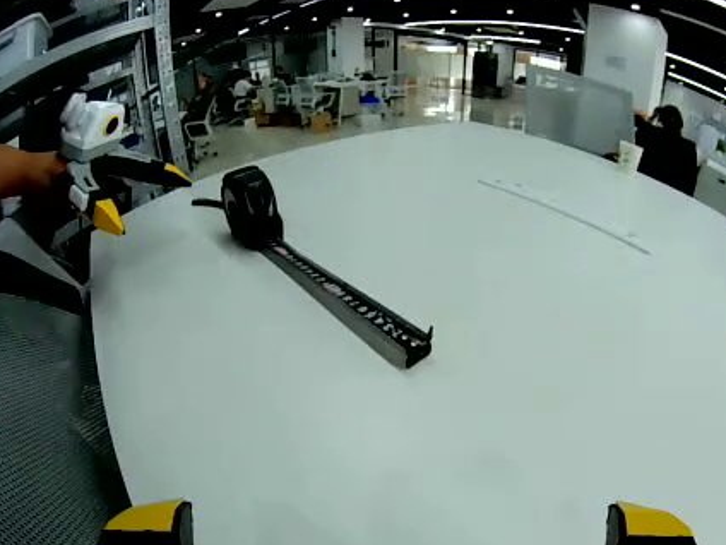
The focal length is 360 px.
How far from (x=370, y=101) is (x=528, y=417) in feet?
17.09

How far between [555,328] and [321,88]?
503.0cm

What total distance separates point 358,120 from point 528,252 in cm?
478.8

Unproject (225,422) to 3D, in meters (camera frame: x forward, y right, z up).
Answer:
(0.211, -0.093, -0.094)

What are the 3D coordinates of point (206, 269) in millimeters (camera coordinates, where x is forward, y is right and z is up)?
(370, -171, 7)

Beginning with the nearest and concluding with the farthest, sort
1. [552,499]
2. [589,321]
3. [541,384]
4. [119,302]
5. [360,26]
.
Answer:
[552,499], [541,384], [589,321], [119,302], [360,26]

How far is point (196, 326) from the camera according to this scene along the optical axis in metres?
0.29

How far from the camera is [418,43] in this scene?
18.293 feet

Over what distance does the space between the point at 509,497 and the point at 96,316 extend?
42.2 cm

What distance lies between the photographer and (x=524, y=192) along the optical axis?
499mm

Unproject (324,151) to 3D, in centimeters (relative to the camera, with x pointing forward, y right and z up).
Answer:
(71.3, -8.2, 24.8)

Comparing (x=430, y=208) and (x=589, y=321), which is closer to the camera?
(x=589, y=321)

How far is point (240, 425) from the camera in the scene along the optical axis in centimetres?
20.9

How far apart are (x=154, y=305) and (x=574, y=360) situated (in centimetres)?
38.4

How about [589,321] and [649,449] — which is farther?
[589,321]

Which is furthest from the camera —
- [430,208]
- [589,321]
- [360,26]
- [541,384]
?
[360,26]

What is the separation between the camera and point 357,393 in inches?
8.86

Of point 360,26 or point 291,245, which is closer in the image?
point 291,245

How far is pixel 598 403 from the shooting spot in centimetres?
19.8

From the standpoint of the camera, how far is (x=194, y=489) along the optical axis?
171 millimetres

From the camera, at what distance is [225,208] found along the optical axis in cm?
42.0

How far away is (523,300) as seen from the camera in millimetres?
292

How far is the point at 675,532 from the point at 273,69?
23.113 feet
